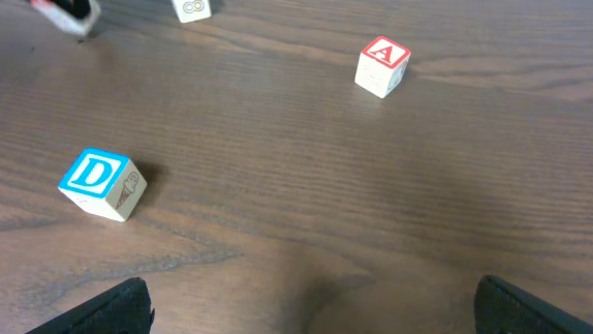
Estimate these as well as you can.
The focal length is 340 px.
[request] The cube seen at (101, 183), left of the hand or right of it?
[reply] Looks like left.
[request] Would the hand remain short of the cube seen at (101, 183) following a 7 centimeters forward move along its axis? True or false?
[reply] true
